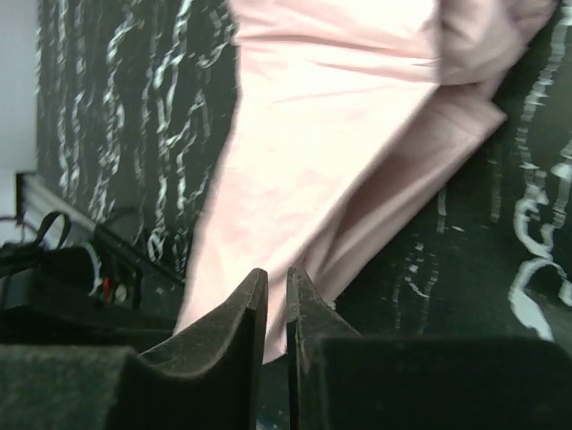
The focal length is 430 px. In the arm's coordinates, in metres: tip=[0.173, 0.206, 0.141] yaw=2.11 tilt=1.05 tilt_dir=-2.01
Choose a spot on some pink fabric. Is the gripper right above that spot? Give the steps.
Pink fabric: at (375, 61)
Going straight down, the gripper lands at: (441, 244)
Gap right in the image ≈ 0.008 m, ignoring height (the point only appears left of the landing spot because of the viewpoint)
Gap up in the image ≈ 0.081 m
Image right, in the arm's axes = (cos(yaw), sin(yaw)) = (cos(2.11), sin(2.11)) = (-0.513, 0.858)
Image up, in the arm's axes = (-sin(yaw), cos(yaw)) = (-0.858, -0.513)
Move = gap right × image right + gap up × image up = 0.008 × (-0.513, 0.858) + 0.081 × (-0.858, -0.513) = (-0.074, -0.035) m
Goal = tip + move = (0.173, 0.206) + (-0.074, -0.035) = (0.099, 0.171) m
Length of the move = √((-0.074)² + (-0.035)²) = 0.082 m
Lined up (within 0.02 m)? 0.082 ≥ 0.02, so no
